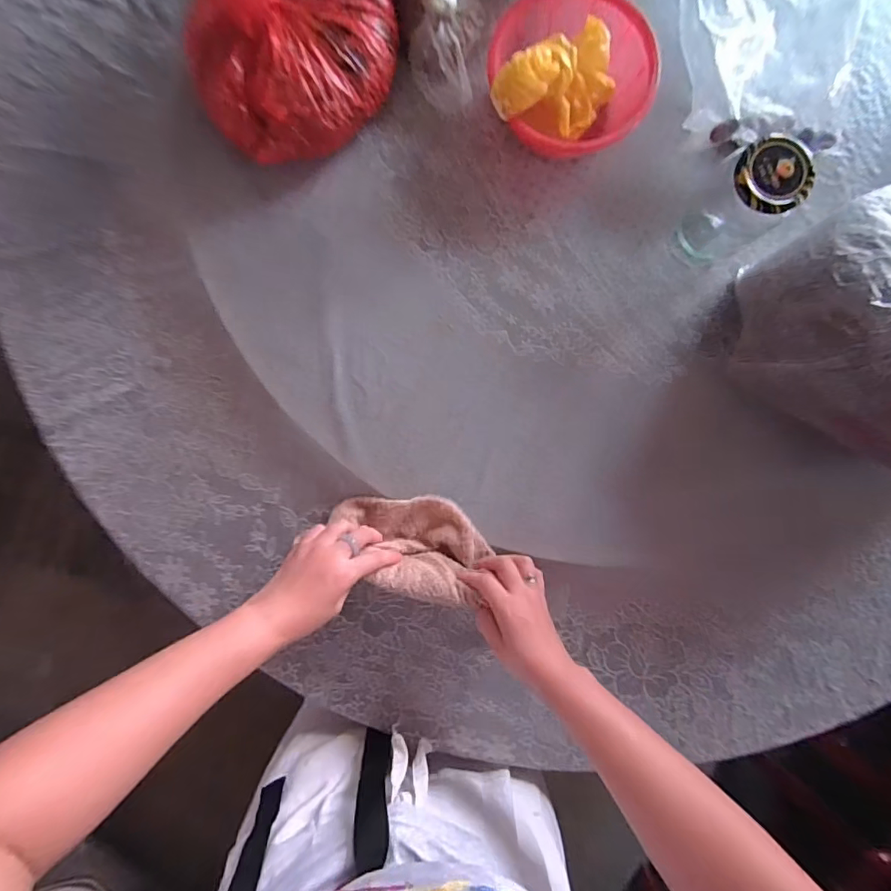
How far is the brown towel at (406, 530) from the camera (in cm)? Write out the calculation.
Endpoints: (332, 509), (494, 555)
True size ≈ 18.6 cm
Apparent size = sqrt((494 - 332)^2 + (555 - 509)^2) = 168 px
Focal length ≈ 470 px
Depth = focal length * true size / apparent size = 470 * 18.6 / 168 = 52.0 cm
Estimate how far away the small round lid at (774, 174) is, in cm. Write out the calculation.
Endpoints: (733, 174), (816, 174)
True size ≈ 7.6 cm
Apparent size = 816 - 733 = 83 px
Depth = focal length * true size / apparent size = 470 * 7.6 / 83 = 43.0 cm
